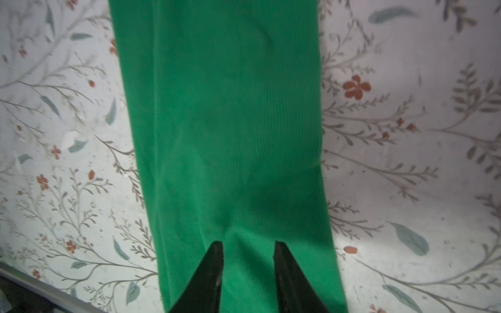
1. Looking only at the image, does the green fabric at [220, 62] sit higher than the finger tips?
Yes
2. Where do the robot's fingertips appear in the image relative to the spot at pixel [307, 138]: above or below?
Below
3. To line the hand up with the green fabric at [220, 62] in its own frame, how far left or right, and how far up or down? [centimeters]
Left 1.8 centimeters / up 8.5 centimeters
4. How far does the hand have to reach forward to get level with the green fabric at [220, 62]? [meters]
0.069 meters
